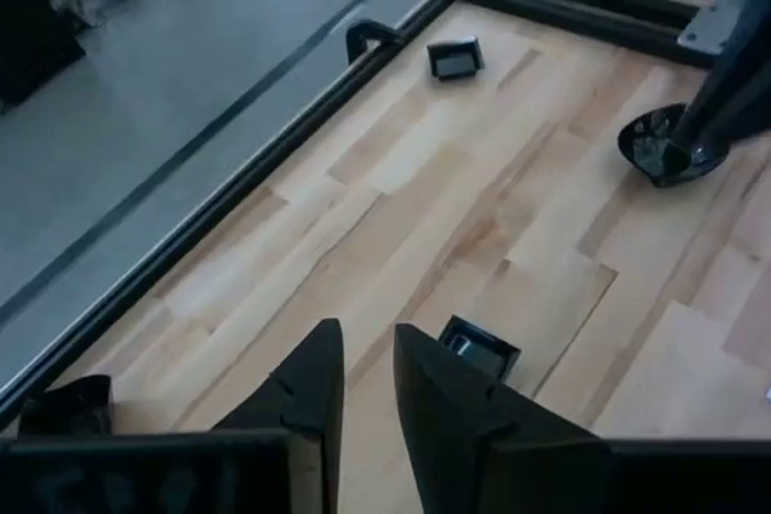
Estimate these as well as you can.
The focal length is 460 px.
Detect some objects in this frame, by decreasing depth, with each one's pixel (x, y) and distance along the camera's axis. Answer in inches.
- small black square tray: [463, 57], 22.3 in
- black plastic container: [83, 406], 16.5 in

